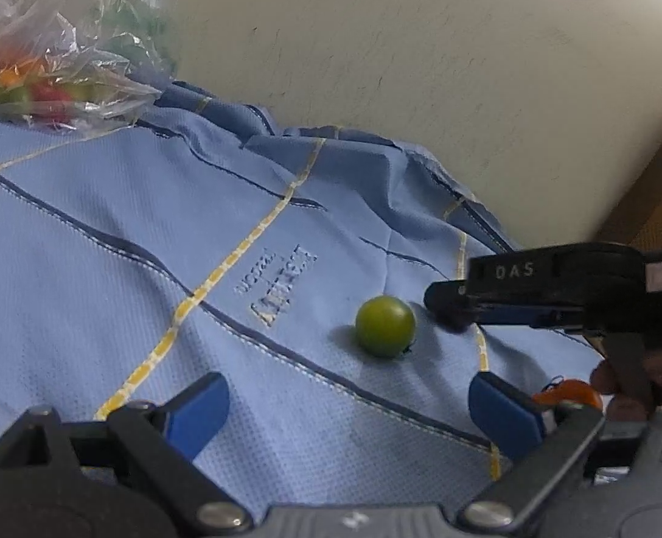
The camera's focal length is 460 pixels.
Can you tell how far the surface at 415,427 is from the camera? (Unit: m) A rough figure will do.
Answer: 0.19 m
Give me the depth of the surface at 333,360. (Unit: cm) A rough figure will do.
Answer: 21 cm
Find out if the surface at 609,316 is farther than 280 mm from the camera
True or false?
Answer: False
